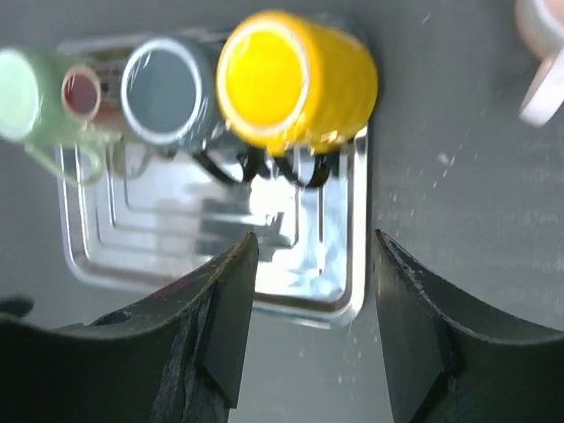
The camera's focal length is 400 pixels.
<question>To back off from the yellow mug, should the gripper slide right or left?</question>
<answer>right</answer>
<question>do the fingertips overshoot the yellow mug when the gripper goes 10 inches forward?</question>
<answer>Yep</answer>
